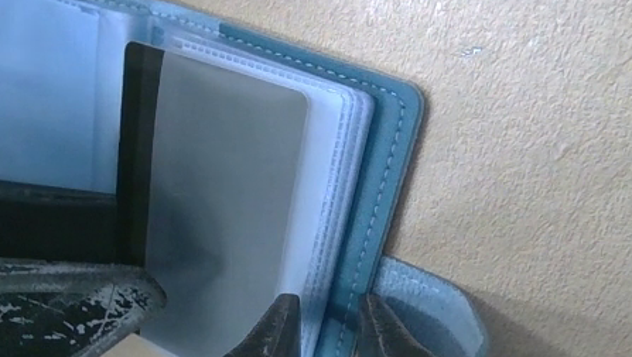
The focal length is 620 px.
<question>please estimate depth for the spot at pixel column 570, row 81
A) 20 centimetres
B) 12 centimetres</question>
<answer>B</answer>
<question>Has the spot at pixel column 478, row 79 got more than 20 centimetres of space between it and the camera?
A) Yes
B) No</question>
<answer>B</answer>
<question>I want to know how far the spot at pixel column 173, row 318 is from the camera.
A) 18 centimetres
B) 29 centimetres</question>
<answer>A</answer>
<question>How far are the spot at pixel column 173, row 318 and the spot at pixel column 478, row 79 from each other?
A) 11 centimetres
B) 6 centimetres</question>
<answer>A</answer>
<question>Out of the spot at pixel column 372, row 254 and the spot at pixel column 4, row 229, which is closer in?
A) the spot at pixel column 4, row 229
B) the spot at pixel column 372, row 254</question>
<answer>B</answer>
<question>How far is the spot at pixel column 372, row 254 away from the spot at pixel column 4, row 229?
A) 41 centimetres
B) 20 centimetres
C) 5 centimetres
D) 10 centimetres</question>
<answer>D</answer>
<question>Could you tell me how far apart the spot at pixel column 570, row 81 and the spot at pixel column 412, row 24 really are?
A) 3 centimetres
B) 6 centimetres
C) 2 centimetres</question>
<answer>A</answer>
